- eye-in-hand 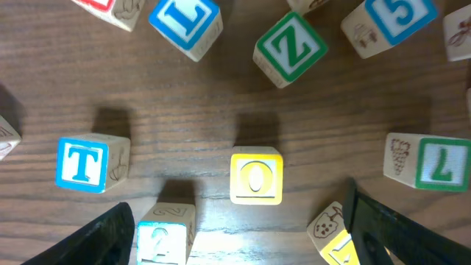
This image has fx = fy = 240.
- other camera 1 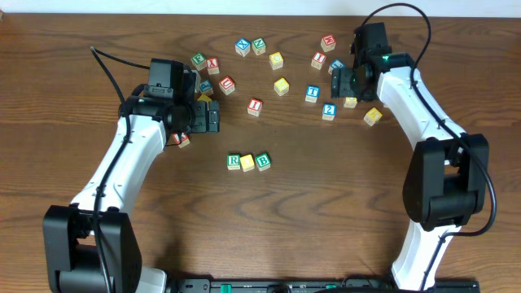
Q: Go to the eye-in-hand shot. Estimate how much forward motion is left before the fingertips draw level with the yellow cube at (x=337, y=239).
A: About 2.9 centimeters
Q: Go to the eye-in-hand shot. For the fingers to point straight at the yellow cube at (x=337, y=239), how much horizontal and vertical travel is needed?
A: 6.1 centimeters right, 4.5 centimeters down
